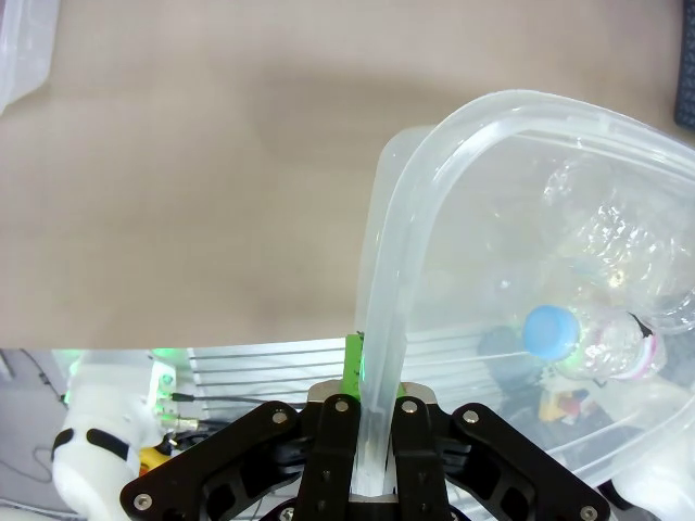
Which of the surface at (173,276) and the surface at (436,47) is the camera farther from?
That would be the surface at (173,276).
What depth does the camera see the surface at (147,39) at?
Close to 237 mm.
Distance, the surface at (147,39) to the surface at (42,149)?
I get 131 mm.
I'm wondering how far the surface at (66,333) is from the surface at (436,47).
Roughly 456 mm.
